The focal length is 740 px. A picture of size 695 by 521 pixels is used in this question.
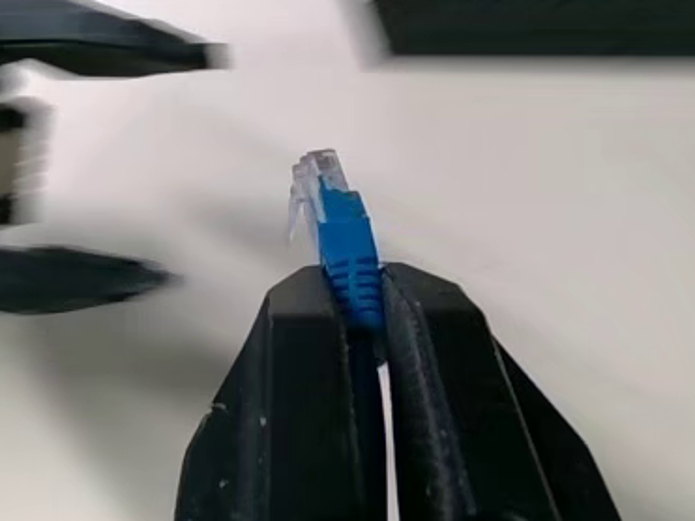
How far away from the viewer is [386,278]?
90 millimetres

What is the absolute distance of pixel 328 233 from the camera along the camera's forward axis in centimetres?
9.6

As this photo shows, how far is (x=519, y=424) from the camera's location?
6.7cm

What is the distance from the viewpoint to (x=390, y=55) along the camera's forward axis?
303 millimetres

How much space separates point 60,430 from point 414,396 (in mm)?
202

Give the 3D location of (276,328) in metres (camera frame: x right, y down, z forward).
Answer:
(-0.007, 0.007, 0.076)

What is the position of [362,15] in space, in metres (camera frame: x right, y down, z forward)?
(0.006, -0.107, 0.321)

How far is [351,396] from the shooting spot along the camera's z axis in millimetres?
69

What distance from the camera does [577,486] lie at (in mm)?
66

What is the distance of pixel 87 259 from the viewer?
0.588 feet

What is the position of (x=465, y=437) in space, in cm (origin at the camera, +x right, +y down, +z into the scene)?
(1.0, 1.5, 6.5)

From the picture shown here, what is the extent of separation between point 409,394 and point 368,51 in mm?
255

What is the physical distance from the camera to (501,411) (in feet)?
0.223

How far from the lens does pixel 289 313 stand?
0.255 feet
